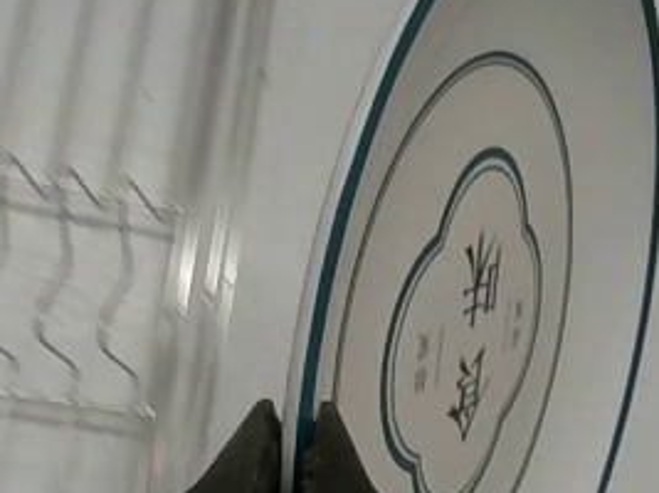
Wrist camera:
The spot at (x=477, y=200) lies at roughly one hundred ninety-nine millimetres from the camera.
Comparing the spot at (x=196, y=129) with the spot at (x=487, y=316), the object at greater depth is the spot at (x=196, y=129).
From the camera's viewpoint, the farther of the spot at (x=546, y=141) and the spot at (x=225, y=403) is the spot at (x=225, y=403).
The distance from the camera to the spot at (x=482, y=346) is two hundred twelve millimetres.
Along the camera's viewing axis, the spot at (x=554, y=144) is two hundred eighteen millimetres out.
